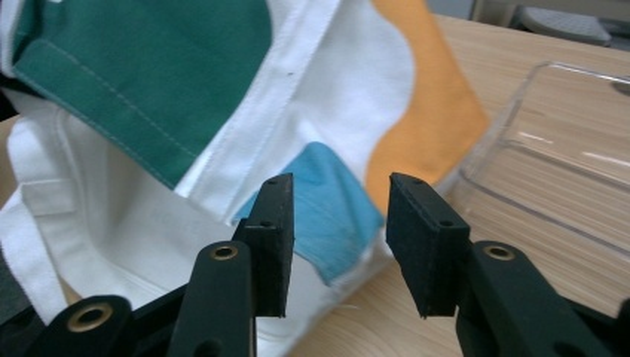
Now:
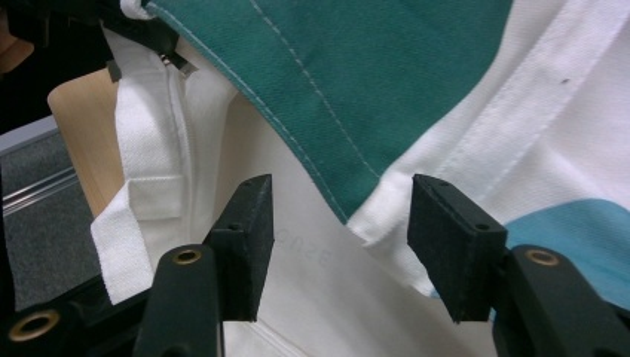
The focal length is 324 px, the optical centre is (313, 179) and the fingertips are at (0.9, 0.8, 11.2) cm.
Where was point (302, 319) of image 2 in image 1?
[179, 272]
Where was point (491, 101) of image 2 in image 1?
[247, 94]
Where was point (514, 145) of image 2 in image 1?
[268, 118]
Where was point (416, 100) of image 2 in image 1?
[216, 101]
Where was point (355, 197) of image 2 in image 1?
[177, 171]
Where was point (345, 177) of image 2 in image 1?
[166, 158]
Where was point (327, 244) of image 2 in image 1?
[195, 216]
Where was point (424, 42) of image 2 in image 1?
[212, 63]
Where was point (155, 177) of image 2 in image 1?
[45, 181]
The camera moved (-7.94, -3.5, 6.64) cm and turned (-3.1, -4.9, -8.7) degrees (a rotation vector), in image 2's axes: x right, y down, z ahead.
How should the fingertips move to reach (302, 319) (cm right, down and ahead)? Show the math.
Same point in image 1: (179, 272)
Lens distortion: small
Corrected for the turn = (179, 272) rotated by (3.1, 4.9, 8.7) degrees = (201, 232)
Parallax in x = 201 - 302 = -101 px
Pixels from centre = 201 - 313 = -112 px
Depth = (focal length · move right - pixels from centre · move ahead) / parallax = (324 · (-7.94) - (-112) · 6.64) / (-101) = (-2572.56 - (-743.68)) / (-101) = -1828.88 / (-101) = 18.1 cm
Right of the camera = (x - centre x) · depth / focal length = (302 - 313) · 18.1 / 324 = -0.6 cm
Down from the camera = (y - centre y) · depth / focal length = (319 - 179) · 18.1 / 324 = 7.8 cm
Offset = (right, down, depth) - fingertips = (-0.6, 7.8, 18.1) - (0.9, 0.8, 11.2) = (-1.5, 7.0, 6.9) cm
Between the fingers? no
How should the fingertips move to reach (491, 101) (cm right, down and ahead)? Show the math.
Same point in image 1: (247, 94)
Lens distortion: small
Corrected for the turn = (247, 94) rotated by (3.1, 4.9, 8.7) degrees = (289, 69)
Parallax in x = 289 - 491 = -202 px
Pixels from centre = 289 - 313 = -24 px
Depth = (focal length · move right - pixels from centre · move ahead) / parallax = (324 · (-7.94) - (-24) · 6.64) / (-202) = (-2572.56 - (-159.36)) / (-202) = -2413.2 / (-202) = 11.9 cm
Right of the camera = (x - centre x) · depth / focal length = (491 - 313) · 11.9 / 324 = 6.5 cm
Down from the camera = (y - centre y) · depth / focal length = (101 - 179) · 11.9 / 324 = -2.9 cm
Offset = (right, down, depth) - fingertips = (6.5, -2.9, 11.9) - (0.9, 0.8, 11.2) = (5.6, -3.7, 0.7) cm
Between the fingers? no
